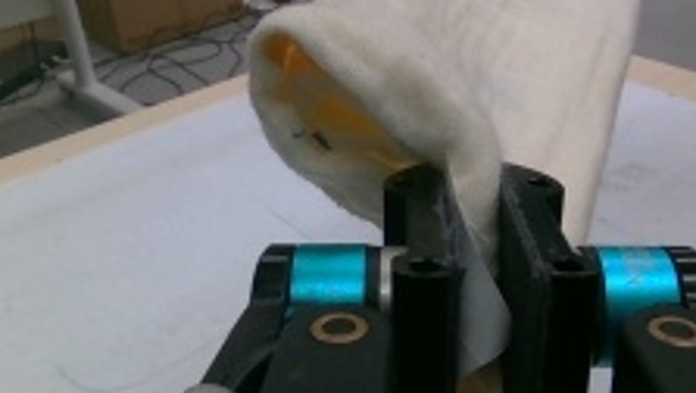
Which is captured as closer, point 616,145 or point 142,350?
point 142,350

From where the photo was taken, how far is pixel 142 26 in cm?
248.2

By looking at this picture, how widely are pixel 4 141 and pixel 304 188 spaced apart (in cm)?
179.1

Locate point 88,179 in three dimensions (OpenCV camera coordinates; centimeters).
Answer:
(-17.3, -1.2, 47.1)

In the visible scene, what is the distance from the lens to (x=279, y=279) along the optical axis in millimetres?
86

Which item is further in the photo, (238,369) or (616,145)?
(616,145)

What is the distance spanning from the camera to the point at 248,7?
9.157 feet

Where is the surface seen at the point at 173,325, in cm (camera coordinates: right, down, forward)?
(-8.6, 6.5, 34.6)

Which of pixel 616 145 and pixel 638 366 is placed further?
pixel 616 145

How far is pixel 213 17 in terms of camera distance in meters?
2.682

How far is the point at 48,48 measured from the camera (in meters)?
2.323

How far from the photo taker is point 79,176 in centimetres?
47.7

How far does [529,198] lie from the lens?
0.319 feet

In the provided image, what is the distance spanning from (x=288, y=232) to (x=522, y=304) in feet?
1.072

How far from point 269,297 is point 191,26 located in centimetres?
269.6

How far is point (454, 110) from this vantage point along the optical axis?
11.5 centimetres

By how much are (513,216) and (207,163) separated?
0.406 m

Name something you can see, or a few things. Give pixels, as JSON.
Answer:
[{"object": "fabric", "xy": [472, 63]}]
